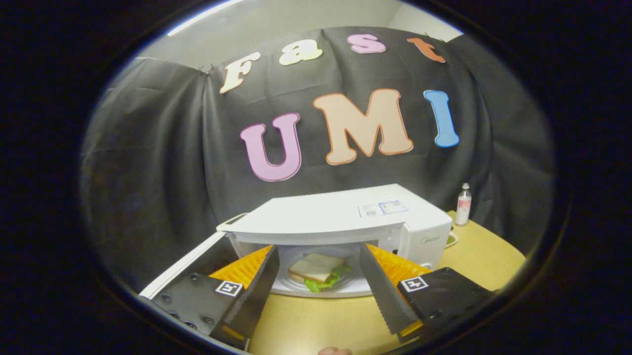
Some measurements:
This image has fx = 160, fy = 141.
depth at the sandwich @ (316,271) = 13.1 in.
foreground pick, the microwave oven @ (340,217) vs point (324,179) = The microwave oven @ (340,217).
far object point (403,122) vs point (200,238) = Point (200,238).
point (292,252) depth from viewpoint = 17.2 in.
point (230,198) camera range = 28.3 in.
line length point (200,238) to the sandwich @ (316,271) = 27.1 in.
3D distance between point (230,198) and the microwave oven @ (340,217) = 26.0 in.
